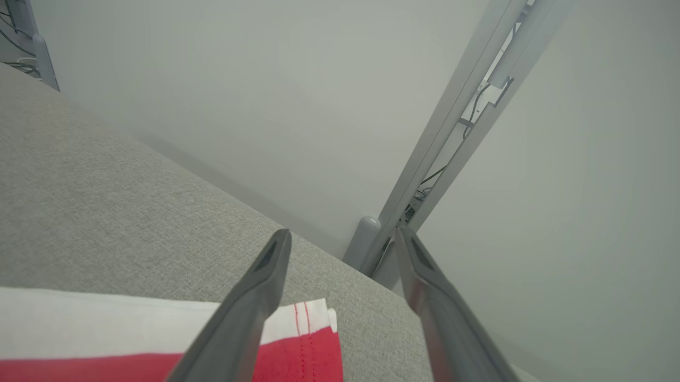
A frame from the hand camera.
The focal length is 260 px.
**Of the surface at (334, 91) and the surface at (612, 42), which one is farther from the camera?**
The surface at (334, 91)

**Estimate how far the surface at (542, 186) lies from the slanted metal frame post @ (451, 121) in the physical scene.**
5.7 inches

**If you measured straight from the surface at (388, 213) to the surface at (612, 42) with a ruler, what would you get?**
13.2 inches

**Camera distance of the slanted metal frame post @ (451, 121)?**
13.7 inches

**which of the surface at (614, 53) and the surface at (542, 186) does the camera see from farther away**
The surface at (542, 186)

